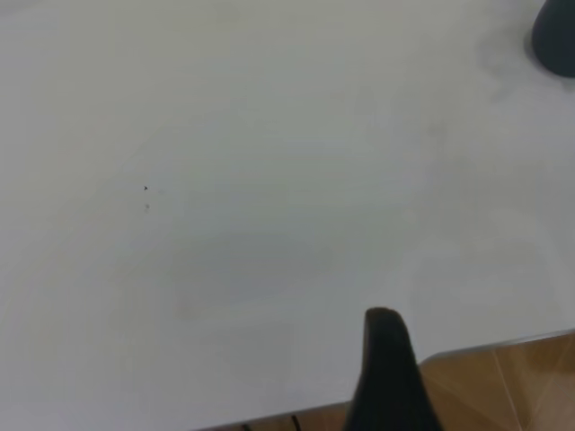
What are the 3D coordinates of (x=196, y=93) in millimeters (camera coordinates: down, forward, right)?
(-138, 591, -104)

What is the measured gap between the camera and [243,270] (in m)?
0.499

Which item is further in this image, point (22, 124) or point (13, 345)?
point (22, 124)

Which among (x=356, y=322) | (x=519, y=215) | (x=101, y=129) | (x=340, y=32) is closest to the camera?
(x=356, y=322)

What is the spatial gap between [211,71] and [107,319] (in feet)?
0.944

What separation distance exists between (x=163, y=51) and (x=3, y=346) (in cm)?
34.6

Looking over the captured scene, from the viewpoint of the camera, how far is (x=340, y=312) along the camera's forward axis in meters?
0.477

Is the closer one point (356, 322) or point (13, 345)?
point (356, 322)

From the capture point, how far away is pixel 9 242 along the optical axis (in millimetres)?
519

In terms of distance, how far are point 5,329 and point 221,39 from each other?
0.372 m

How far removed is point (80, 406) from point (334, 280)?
235 millimetres

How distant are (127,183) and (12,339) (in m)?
0.173

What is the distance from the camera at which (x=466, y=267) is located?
49.5 cm

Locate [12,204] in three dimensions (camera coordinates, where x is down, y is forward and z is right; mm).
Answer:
(-17, 537, -272)

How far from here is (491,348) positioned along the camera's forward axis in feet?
1.519

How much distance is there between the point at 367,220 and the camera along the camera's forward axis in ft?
1.701

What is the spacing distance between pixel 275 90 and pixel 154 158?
147mm

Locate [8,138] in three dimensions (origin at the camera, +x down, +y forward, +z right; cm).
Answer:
(-8.6, 57.2, -29.3)

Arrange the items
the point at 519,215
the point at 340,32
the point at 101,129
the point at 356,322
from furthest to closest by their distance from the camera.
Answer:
1. the point at 340,32
2. the point at 101,129
3. the point at 519,215
4. the point at 356,322

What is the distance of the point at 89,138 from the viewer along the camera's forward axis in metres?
0.569

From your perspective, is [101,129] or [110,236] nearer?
[110,236]

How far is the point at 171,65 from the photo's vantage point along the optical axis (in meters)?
0.610

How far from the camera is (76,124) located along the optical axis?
577 mm
